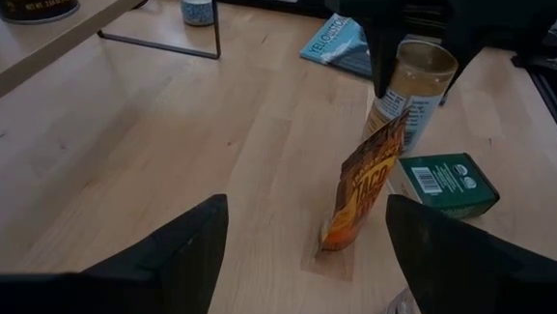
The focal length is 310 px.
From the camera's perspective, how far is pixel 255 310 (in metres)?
0.231

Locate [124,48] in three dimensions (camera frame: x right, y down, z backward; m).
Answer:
(-0.231, -0.162, -0.465)

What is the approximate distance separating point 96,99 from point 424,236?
1.340 ft

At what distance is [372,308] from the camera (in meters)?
0.237

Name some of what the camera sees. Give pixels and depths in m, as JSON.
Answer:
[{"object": "tan-lidded jar", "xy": [415, 86], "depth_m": 0.272}, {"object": "upright orange taco packet", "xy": [363, 188], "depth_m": 0.213}]

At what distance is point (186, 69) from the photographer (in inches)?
17.23

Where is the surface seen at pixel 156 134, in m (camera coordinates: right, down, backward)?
(-0.135, -0.025, -0.348)

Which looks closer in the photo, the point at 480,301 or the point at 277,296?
the point at 480,301

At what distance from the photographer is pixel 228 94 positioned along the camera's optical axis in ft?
1.324

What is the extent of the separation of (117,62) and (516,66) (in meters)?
0.614

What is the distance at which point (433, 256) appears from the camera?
8.0cm

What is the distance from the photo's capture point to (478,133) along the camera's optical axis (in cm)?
37.9

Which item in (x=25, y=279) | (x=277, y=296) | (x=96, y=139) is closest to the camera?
(x=25, y=279)

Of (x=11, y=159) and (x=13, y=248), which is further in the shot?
(x=11, y=159)

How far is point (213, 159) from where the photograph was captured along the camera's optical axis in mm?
328

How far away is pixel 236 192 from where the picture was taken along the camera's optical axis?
0.988ft

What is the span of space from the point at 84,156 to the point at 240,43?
0.927 feet

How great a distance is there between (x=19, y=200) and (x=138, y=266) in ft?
0.999
